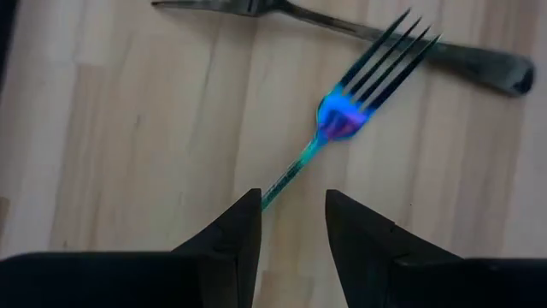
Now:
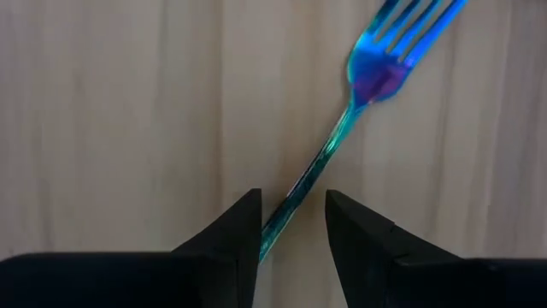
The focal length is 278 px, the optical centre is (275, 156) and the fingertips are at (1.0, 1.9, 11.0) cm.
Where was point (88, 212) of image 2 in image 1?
[125, 222]
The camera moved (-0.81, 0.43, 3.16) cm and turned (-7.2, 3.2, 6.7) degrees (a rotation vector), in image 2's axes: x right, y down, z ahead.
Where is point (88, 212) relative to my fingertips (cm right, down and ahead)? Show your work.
In image 1: (125, 222)
Lens distortion: small
With the camera's turn undone = (125, 222) rotated by (7.2, -3.2, -6.7) degrees = (115, 205)
Parallax in x = 115 - 88 = 27 px
Pixels from centre = 115 - 275 = -160 px
Depth = (focal length * move right - pixels from centre * move ahead) / parallax = (278 * (-0.81) - (-160) * 3.16) / 27 = (-225.18 - (-505.6)) / 27 = 280.42 / 27 = 10.4 cm
Right of the camera = (x - centre x) * depth / focal length = (88 - 275) * 10.4 / 278 = -7.0 cm
Down from the camera = (y - centre y) * depth / focal length = (212 - 156) * 10.4 / 278 = 2.1 cm
From the fingertips = (right, down, depth) - fingertips = (-7.0, 2.1, 10.4) - (1.0, 1.9, 11.0) = (-8.0, 0.2, -0.6) cm
Would the fingertips close on that exact spot? no
